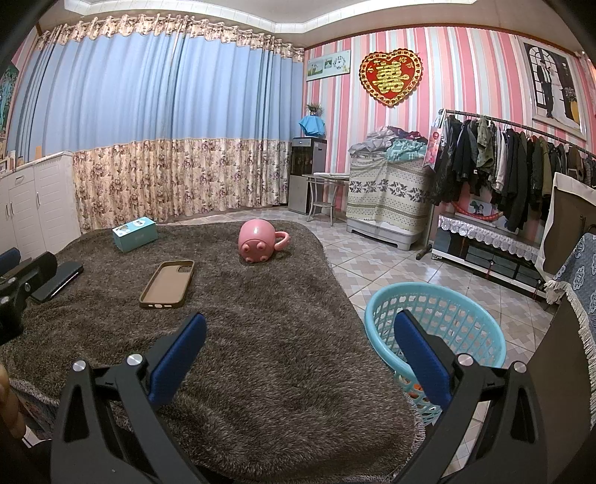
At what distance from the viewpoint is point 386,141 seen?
6.201 ft

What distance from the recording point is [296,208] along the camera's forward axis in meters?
3.079

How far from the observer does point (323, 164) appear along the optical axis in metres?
2.911

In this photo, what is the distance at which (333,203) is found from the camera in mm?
2702

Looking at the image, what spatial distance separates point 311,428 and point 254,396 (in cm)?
6.3

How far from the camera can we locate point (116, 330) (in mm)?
218

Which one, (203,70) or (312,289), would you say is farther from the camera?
(203,70)

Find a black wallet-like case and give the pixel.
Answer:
[57,280]

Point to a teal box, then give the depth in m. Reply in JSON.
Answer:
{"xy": [135, 233], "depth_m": 0.446}

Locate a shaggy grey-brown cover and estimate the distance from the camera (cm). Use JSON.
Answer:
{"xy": [261, 354], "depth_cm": 23.3}

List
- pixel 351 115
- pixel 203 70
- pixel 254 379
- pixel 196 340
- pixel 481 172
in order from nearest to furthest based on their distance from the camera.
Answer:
pixel 196 340, pixel 254 379, pixel 481 172, pixel 203 70, pixel 351 115

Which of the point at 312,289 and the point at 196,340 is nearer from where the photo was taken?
the point at 196,340

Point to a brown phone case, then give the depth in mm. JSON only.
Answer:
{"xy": [167, 283], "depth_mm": 345}

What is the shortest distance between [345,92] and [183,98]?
196.9 centimetres

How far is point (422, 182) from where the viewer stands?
67.27 inches

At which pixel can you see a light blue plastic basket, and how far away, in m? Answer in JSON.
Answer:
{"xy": [436, 328], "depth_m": 0.385}

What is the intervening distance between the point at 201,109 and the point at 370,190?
80.55 inches

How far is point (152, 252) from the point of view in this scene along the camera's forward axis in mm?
447

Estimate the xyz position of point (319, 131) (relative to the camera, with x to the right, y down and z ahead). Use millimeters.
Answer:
(267, -1477, 2734)

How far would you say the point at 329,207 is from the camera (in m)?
2.809

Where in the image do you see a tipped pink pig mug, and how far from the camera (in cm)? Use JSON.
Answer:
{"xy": [261, 241], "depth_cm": 42.7}

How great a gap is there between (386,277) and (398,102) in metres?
1.942

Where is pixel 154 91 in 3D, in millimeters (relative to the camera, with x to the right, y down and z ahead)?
(-1516, -1602, 1644)
